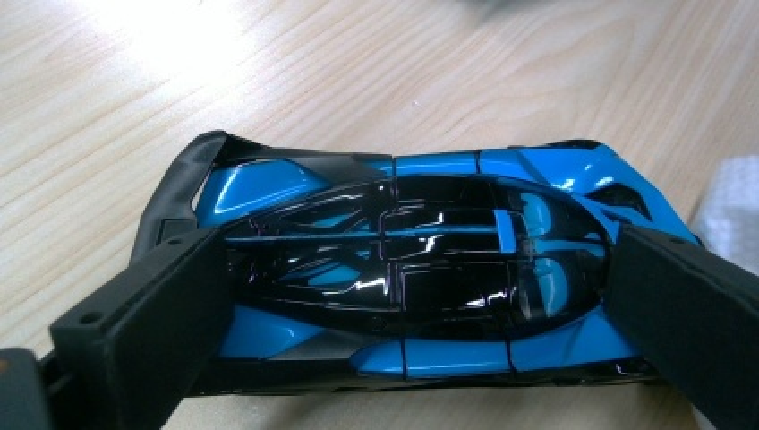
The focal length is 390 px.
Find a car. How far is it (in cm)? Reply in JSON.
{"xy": [419, 264], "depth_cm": 8.6}
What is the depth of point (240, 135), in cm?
15.3
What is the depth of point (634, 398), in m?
0.11
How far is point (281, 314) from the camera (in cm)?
8.6
